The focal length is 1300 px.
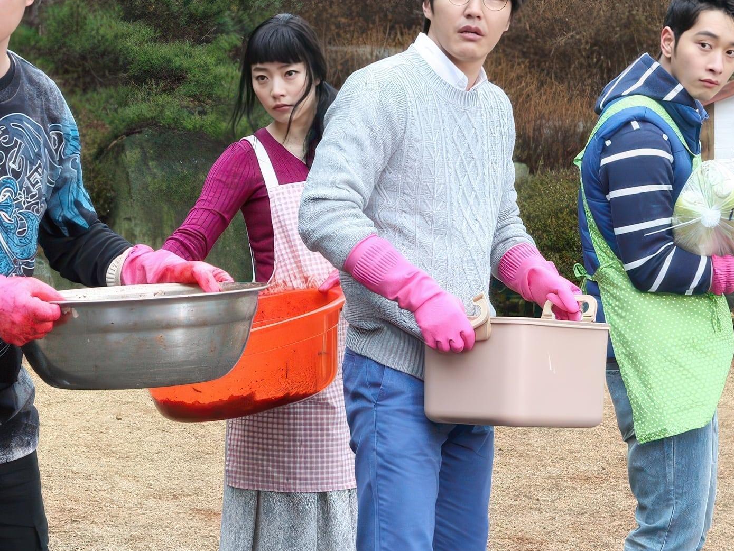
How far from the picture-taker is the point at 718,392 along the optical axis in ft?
10.2

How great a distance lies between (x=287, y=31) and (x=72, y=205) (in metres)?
1.27

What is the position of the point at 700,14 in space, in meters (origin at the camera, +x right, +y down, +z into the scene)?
(0.80, -0.63, 3.19)

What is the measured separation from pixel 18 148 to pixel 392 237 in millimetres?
839

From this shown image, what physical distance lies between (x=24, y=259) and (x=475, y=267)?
98 centimetres

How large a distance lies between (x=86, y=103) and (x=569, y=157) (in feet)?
14.5

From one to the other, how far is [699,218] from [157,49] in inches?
322

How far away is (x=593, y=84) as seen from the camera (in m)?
14.2

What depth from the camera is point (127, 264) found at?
2362 mm

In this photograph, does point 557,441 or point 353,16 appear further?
point 353,16

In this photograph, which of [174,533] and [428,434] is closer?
[428,434]

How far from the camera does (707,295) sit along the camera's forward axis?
10.3ft

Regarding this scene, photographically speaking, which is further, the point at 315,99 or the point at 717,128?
the point at 717,128

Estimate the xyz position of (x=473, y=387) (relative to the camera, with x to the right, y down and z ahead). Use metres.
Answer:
(0.21, 0.22, 2.55)

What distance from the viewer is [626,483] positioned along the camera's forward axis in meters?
6.22

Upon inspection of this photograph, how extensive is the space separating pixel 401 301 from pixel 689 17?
1.24 metres

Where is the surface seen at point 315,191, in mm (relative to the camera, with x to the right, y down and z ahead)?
(-103, -168, 2580)

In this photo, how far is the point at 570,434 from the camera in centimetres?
745

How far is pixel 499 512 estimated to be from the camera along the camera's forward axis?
5.67 m

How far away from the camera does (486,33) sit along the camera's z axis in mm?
2724

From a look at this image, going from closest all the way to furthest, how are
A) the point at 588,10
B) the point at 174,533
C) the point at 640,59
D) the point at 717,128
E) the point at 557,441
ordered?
1. the point at 640,59
2. the point at 174,533
3. the point at 557,441
4. the point at 717,128
5. the point at 588,10

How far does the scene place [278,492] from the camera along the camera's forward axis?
336 centimetres

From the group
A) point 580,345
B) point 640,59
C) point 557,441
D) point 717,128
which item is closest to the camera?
point 580,345
